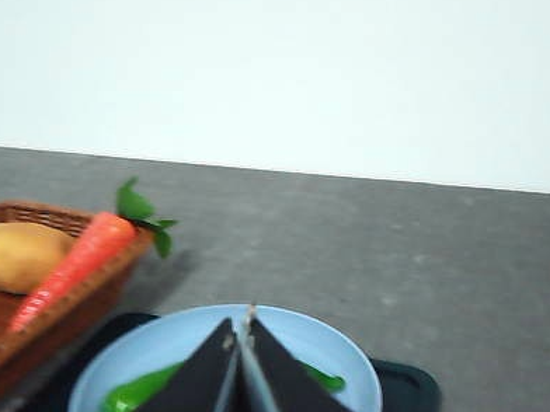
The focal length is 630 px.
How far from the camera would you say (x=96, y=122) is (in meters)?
0.868

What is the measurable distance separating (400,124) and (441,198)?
9.8 cm

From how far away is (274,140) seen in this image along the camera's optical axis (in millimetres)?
806

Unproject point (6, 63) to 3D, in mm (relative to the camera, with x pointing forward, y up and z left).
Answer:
(867, 199, 374)

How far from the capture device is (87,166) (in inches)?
33.74

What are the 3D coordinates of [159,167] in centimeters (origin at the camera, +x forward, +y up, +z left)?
(84.5, 5.2, 15.6)

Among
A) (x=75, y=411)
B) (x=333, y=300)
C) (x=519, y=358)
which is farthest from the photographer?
(x=333, y=300)

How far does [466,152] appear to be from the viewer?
2.436 ft

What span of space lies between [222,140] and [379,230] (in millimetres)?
266

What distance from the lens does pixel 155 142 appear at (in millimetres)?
855

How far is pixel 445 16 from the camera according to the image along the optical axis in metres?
0.685

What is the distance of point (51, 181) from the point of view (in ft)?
2.650

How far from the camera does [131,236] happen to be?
0.524 metres

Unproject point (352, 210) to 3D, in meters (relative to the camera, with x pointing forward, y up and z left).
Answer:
(0.707, -0.006, -0.086)

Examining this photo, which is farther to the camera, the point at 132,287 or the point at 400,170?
the point at 400,170

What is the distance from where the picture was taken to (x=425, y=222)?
68.1cm

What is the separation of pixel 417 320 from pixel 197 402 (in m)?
0.455

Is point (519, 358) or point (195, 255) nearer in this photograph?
point (519, 358)

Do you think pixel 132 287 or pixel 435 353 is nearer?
pixel 435 353

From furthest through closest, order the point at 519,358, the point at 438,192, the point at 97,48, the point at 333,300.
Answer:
1. the point at 97,48
2. the point at 438,192
3. the point at 333,300
4. the point at 519,358

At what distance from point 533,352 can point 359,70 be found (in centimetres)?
37.8

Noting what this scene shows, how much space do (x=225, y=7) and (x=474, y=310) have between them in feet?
1.463

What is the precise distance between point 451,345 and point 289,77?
0.394 meters
